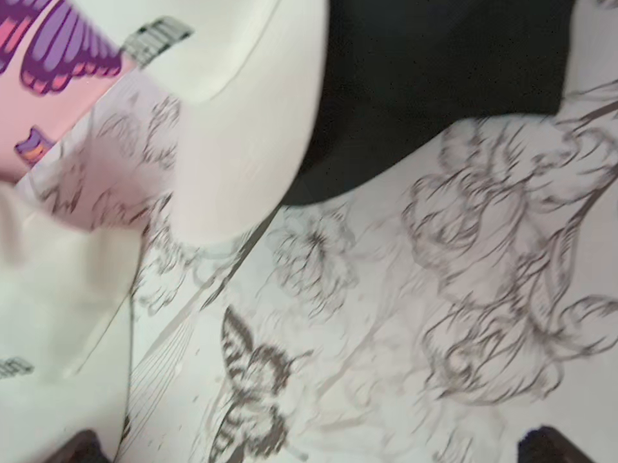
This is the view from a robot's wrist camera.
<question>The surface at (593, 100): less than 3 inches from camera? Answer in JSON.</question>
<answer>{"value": false}</answer>
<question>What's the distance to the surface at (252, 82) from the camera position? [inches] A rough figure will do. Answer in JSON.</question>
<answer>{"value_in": 8}</answer>
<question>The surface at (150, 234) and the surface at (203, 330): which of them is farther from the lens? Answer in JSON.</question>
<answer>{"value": "surface at (150, 234)"}</answer>
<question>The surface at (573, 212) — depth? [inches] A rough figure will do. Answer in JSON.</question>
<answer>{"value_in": 7}</answer>
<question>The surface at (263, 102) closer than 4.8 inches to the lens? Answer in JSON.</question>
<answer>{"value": false}</answer>
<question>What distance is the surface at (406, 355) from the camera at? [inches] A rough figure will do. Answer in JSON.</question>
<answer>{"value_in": 8}</answer>
